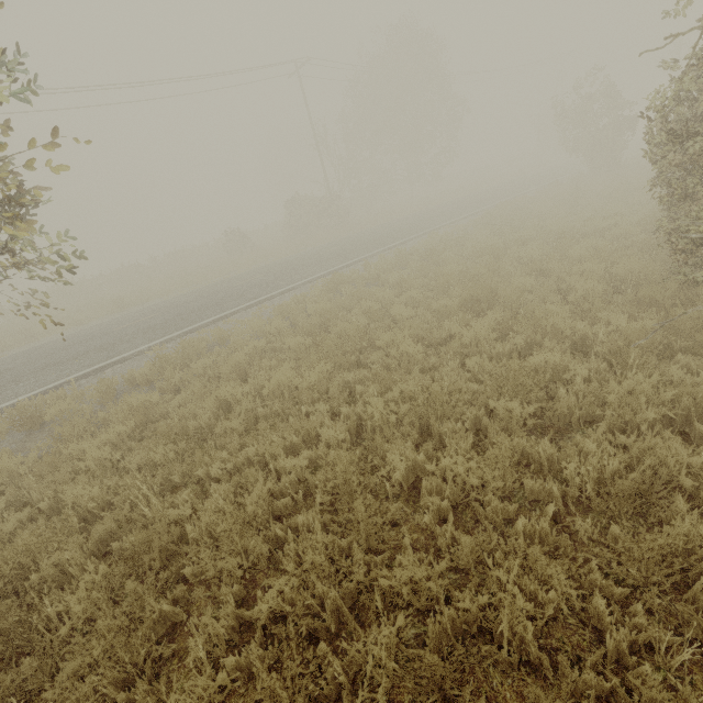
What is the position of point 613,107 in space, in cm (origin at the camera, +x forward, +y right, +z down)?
(2170, 1618, -1509)

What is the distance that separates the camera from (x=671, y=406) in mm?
4160

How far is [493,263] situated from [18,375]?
14.4 metres

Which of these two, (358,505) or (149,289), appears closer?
(358,505)

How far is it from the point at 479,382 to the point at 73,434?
7189mm

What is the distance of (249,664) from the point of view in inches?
111

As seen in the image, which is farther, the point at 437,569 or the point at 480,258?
the point at 480,258

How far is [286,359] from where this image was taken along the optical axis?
8383 millimetres

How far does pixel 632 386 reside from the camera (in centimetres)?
400

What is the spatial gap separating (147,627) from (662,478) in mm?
4888

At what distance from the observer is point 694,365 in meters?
4.49

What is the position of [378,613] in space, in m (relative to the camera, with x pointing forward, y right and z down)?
(3.04, 0.23, 2.27)

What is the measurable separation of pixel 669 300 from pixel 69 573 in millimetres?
9168

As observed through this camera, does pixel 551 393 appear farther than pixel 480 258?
No

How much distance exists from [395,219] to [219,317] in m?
18.7

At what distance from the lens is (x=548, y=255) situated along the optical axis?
9.95 meters

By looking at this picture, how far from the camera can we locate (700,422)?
13.0 ft

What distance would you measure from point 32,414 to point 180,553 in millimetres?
6147

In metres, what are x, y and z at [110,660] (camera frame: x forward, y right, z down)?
(2.93, -2.01, 2.58)

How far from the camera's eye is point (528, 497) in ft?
12.0

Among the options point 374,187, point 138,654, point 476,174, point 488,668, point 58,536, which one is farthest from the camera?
point 476,174

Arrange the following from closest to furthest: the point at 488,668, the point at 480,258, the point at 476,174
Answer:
the point at 488,668 → the point at 480,258 → the point at 476,174
